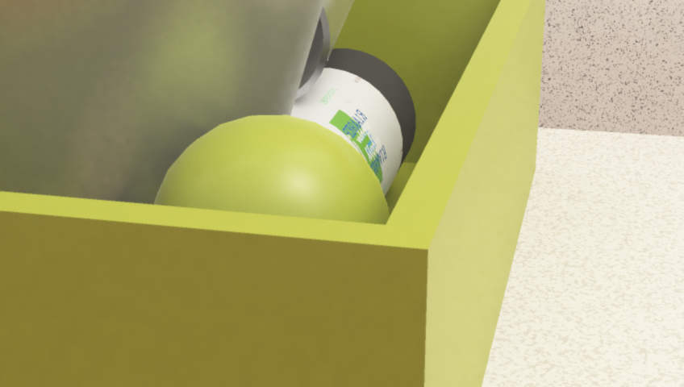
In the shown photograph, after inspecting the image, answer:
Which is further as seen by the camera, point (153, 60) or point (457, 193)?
point (153, 60)

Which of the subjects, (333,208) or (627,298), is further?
(627,298)

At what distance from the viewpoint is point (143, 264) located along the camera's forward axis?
0.327m

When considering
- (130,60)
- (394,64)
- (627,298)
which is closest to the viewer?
(130,60)

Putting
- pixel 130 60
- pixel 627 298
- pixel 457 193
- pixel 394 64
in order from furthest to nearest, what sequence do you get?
pixel 394 64, pixel 627 298, pixel 130 60, pixel 457 193

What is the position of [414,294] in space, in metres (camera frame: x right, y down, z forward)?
(0.018, 0.025, 0.313)

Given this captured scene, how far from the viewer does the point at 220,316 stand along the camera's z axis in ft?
1.073

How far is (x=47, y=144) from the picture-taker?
40.4cm

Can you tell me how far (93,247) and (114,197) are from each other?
0.094 meters

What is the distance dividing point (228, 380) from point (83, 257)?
50mm

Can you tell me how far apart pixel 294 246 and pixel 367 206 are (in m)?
0.077

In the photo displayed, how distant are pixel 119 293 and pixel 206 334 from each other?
25 millimetres

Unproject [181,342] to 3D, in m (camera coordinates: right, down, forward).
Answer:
(-0.042, 0.039, 0.333)

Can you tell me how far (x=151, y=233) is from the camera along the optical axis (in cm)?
32.3

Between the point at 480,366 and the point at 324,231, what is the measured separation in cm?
17.4

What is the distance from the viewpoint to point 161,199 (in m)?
0.395

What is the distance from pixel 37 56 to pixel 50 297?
3.37 inches

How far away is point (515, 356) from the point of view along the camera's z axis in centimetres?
50.8

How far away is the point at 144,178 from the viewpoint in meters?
0.420

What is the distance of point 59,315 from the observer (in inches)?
13.32

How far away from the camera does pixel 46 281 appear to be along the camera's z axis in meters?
0.335

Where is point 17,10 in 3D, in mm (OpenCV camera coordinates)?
(-96, -55, 376)

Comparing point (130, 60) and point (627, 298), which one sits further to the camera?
point (627, 298)
